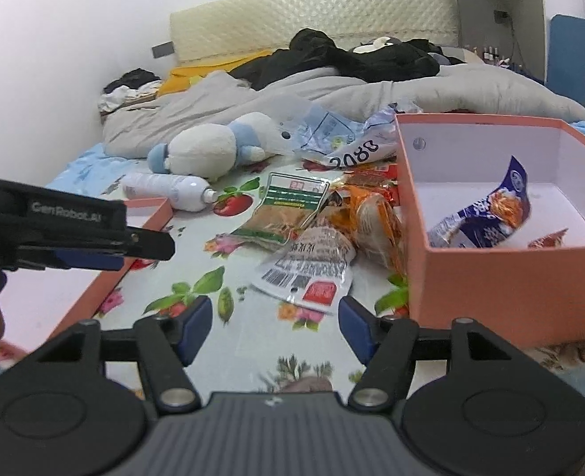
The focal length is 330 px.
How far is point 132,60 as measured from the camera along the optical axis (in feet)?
6.283

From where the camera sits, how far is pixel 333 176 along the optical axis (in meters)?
0.567

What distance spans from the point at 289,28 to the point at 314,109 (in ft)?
4.799

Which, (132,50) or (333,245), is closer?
(333,245)

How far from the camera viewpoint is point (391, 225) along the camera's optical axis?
0.326 meters

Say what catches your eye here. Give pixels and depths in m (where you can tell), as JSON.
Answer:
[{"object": "white spray bottle", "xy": [168, 189], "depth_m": 0.526}, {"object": "barcode", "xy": [275, 277], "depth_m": 0.380}, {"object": "crumpled plastic bag", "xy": [349, 139]}, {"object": "orange packet", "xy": [376, 220], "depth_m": 0.334}, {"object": "blue snack packet", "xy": [487, 215], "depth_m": 0.310}, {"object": "plush toy", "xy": [208, 148], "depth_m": 0.551}]

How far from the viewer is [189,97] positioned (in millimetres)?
1058

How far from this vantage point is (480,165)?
46.9 cm

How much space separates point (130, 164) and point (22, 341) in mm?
617

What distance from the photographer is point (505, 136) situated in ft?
1.416

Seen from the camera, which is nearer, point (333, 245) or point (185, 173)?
point (333, 245)

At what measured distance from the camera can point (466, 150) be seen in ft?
1.520

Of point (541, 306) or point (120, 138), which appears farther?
point (120, 138)

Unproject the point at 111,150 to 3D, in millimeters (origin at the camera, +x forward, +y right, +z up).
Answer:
(924, -586, 282)

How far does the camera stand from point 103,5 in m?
1.527

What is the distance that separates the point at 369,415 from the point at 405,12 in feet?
7.077

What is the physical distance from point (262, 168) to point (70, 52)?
1706 mm

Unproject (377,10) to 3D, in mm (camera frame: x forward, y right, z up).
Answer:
(1584, 530, 1350)
